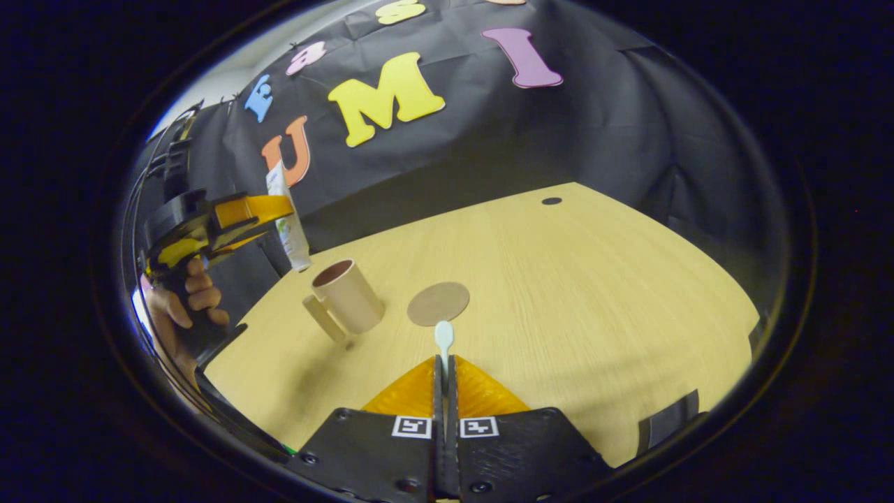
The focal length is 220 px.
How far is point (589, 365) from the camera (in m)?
0.148
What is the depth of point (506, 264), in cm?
34.7
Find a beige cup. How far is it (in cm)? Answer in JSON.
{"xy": [343, 295], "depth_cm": 26.4}
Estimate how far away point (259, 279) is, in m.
0.902
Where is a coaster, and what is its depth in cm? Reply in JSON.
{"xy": [438, 302], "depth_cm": 30.8}
